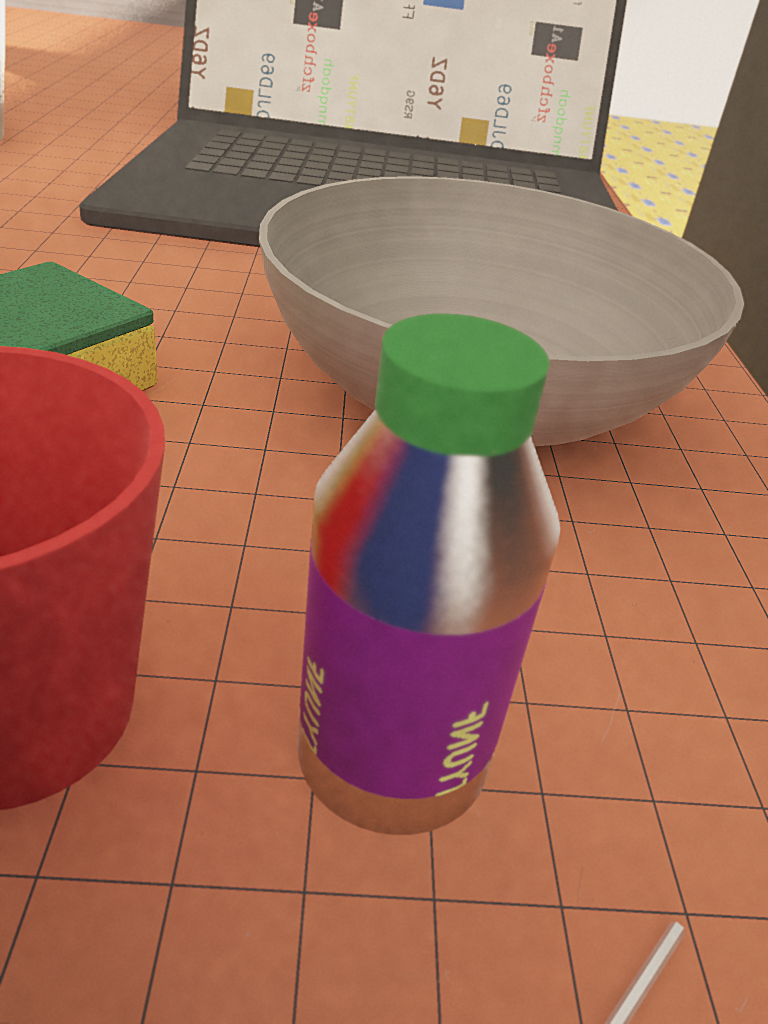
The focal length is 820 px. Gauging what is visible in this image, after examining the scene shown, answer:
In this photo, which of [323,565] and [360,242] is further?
[360,242]

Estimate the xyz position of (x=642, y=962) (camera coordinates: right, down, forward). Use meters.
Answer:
(0.056, 0.098, 0.178)

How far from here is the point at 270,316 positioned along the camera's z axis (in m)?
0.415

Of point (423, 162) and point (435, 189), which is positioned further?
point (423, 162)

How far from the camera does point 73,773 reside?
0.638 feet

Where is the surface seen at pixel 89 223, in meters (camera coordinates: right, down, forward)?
(-0.173, -0.170, 0.485)

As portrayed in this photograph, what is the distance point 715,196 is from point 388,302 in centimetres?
95.4

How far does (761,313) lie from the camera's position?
1005 mm

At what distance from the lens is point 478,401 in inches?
5.36

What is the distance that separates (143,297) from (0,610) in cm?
30.6

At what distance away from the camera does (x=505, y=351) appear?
0.484 feet

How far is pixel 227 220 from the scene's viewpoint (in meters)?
0.485

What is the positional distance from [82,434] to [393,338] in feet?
0.306

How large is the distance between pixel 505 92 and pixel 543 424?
48.0 centimetres

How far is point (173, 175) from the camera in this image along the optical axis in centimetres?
54.2

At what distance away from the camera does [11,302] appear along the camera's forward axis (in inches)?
12.62

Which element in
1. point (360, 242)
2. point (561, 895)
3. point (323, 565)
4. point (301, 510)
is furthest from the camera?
point (360, 242)
